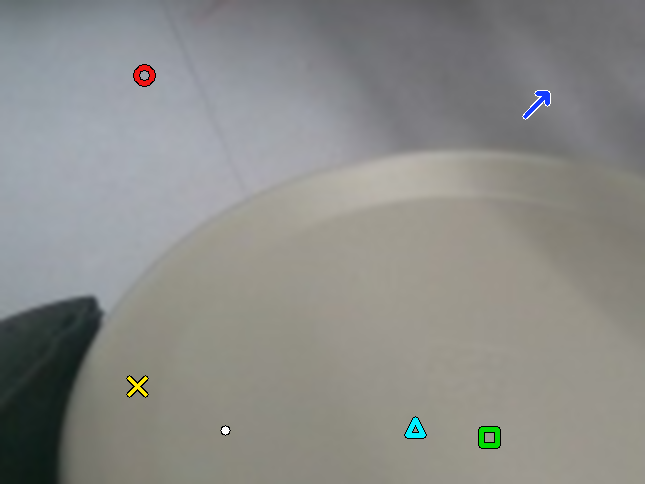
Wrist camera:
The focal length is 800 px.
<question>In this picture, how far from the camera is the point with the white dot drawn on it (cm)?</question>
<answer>Approximately 7.1 cm.</answer>
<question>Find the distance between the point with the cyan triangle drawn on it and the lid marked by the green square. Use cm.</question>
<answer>Approximately 0.7 cm.</answer>
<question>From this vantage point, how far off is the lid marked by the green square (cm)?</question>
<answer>Approximately 6.9 cm.</answer>
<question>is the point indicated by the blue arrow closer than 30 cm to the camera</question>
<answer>Yes.</answer>
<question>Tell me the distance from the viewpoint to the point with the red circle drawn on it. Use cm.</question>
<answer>Approximately 16.3 cm.</answer>
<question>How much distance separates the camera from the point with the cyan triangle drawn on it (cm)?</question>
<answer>Approximately 7.0 cm.</answer>
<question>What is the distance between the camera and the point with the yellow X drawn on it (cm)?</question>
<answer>Approximately 7.5 cm.</answer>
